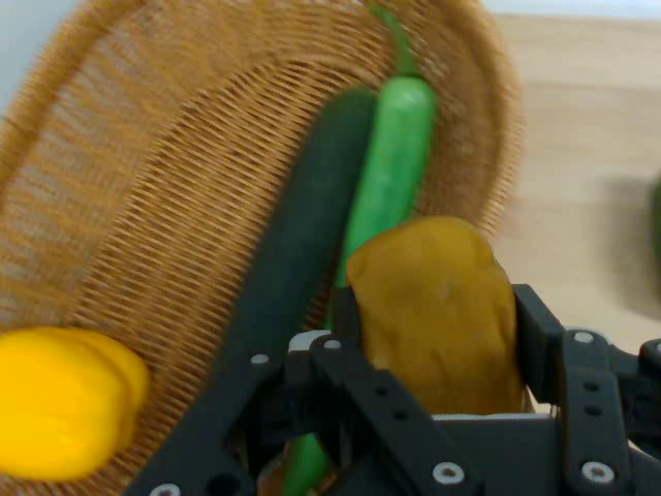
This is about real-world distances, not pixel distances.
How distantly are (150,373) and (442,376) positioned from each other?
23.6 centimetres

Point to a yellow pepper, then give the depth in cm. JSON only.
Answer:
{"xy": [62, 397], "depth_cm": 28.9}

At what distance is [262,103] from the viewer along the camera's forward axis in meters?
0.39

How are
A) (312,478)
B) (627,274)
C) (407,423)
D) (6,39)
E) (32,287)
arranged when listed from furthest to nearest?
(6,39) → (32,287) → (627,274) → (312,478) → (407,423)

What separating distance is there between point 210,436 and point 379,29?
1.004 ft

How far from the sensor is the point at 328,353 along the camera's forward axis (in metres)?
0.14

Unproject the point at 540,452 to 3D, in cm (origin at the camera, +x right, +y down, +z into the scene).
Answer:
(3.6, 3.5, 10.8)

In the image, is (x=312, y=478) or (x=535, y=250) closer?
(x=312, y=478)

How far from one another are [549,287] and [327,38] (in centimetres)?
19.6

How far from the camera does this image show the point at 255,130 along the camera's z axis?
384mm

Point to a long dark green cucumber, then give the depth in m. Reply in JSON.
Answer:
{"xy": [305, 221], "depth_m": 0.317}

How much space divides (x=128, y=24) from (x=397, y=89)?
161 mm

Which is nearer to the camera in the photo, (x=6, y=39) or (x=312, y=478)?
(x=312, y=478)

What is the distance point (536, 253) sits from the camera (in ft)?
1.11

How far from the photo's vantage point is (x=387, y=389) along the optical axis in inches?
4.64

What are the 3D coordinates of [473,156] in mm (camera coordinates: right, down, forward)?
(74, -47, 325)

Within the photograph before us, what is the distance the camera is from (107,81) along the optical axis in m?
0.37

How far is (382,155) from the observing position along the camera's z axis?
1.075ft

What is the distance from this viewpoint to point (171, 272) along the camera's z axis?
37.0cm
